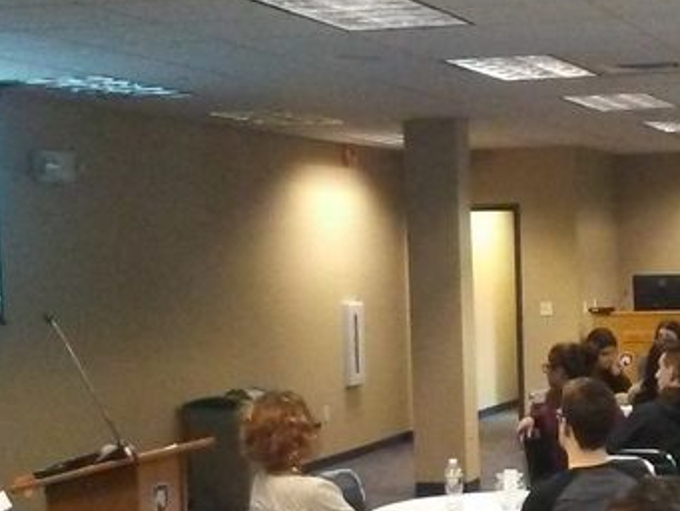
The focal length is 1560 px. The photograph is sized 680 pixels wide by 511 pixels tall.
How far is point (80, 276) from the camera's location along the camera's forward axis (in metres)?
10.3

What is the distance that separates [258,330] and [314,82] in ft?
10.7

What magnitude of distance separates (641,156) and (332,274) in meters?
3.94

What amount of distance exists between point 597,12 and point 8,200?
13.5 feet

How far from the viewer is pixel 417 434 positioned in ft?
37.5

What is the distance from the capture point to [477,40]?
7.87 metres

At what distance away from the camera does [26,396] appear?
974cm

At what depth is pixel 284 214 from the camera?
12.8m

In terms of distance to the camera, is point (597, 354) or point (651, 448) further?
point (597, 354)

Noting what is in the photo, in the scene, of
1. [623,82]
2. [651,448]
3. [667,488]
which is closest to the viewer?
[667,488]

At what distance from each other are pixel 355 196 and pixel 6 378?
5.18 m

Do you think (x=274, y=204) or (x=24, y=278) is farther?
(x=274, y=204)

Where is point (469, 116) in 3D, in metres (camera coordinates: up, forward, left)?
(1.01, 11.44, -0.94)

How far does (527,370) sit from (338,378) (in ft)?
7.67

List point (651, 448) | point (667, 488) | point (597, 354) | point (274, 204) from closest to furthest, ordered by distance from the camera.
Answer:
1. point (667, 488)
2. point (651, 448)
3. point (597, 354)
4. point (274, 204)

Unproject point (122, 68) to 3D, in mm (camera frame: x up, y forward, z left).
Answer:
(990, 8801, 1140)

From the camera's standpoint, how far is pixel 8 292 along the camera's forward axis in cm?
965

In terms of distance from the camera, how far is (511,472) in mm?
6429

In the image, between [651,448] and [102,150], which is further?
[102,150]

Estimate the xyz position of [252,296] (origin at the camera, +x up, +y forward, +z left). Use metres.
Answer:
(-0.32, 12.27, 0.66)

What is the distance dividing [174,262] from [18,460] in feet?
7.08

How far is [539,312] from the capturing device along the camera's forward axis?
584 inches

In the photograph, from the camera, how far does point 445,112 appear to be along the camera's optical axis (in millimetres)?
11143
